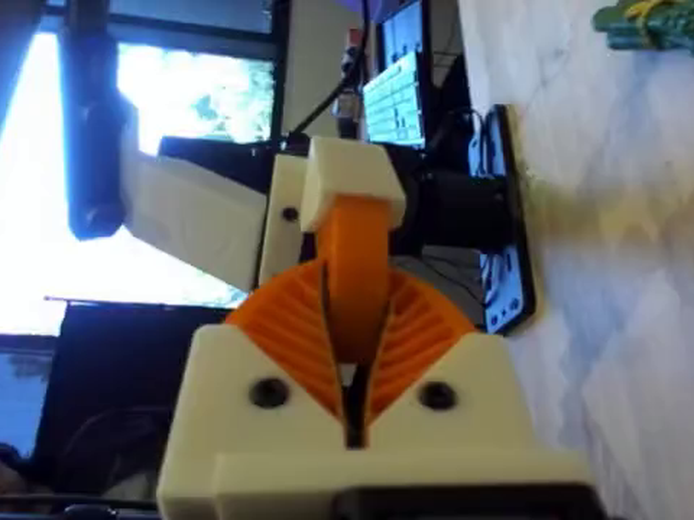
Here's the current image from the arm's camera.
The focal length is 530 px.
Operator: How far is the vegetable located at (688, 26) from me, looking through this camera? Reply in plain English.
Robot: In camera coordinates, the vegetable located at (688, 26) has a depth of 21.8 cm.
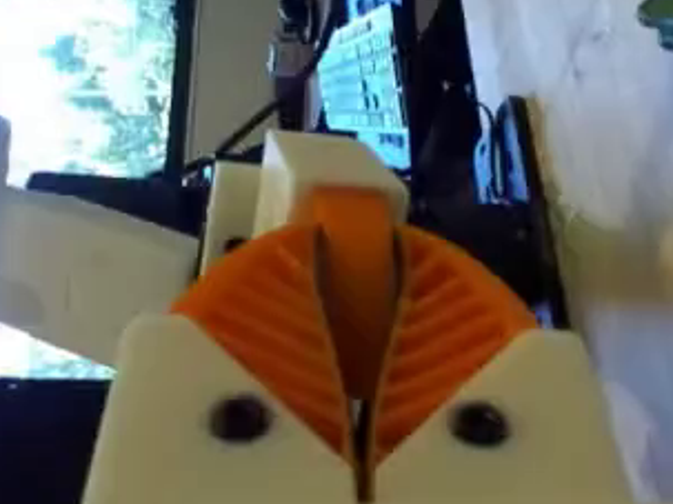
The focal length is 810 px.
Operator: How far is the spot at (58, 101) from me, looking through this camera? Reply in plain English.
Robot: In camera coordinates, the spot at (58, 101) has a depth of 271.0 cm.
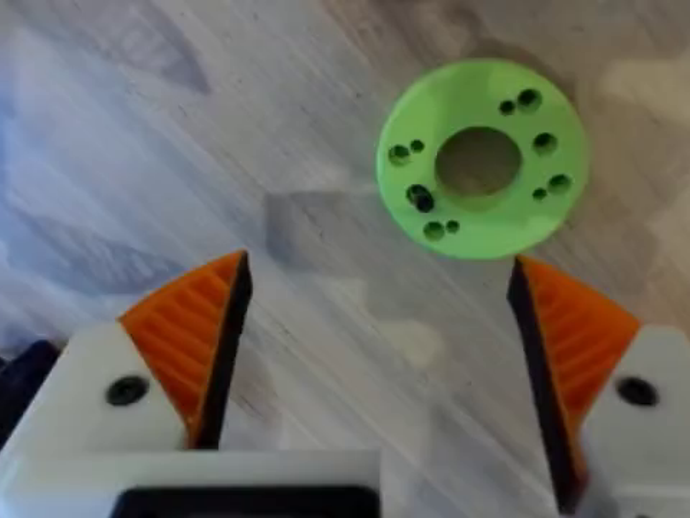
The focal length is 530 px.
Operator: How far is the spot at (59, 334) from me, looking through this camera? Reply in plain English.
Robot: In camera coordinates, the spot at (59, 334) has a depth of 34.1 cm.
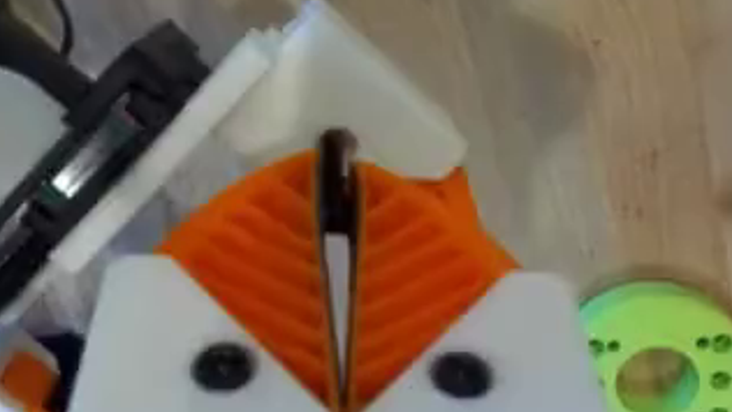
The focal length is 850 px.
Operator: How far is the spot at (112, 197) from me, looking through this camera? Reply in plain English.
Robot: In camera coordinates, the spot at (112, 197) has a depth of 19.5 cm.
